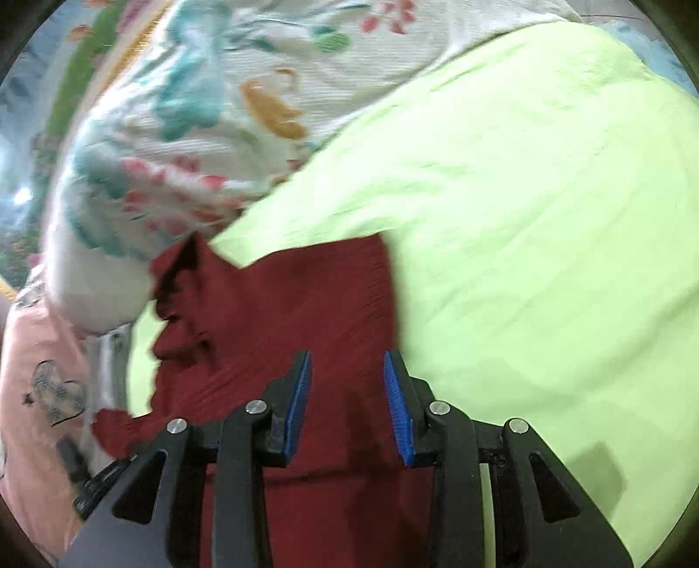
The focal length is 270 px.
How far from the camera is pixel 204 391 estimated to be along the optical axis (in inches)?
10.88

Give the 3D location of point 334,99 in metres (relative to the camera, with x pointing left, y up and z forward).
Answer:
(0.016, 0.275, 0.322)

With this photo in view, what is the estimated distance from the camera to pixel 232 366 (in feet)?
0.869

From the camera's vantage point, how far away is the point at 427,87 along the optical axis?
274mm

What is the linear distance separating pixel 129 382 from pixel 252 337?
1.567 ft

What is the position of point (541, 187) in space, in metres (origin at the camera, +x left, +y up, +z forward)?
(-0.143, 0.073, 0.147)

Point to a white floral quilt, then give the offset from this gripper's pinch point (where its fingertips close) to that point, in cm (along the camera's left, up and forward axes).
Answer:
(210, 114), offset (20.2, 29.5, 17.1)

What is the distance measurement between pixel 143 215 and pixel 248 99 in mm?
270

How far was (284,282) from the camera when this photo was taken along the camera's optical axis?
26.8 cm

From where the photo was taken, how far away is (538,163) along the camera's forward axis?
15.4cm

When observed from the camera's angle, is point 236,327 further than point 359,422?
Yes

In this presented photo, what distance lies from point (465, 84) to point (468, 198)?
0.654 ft

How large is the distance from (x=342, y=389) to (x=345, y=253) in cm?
11.1

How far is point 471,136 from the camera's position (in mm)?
205

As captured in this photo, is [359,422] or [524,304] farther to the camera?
[359,422]

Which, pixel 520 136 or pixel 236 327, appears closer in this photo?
pixel 520 136

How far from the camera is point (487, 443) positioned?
0.206 feet

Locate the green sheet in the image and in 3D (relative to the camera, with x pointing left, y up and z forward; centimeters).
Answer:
(546, 219), at (-13.4, 4.6, 13.7)

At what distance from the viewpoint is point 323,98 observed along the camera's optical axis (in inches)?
12.59
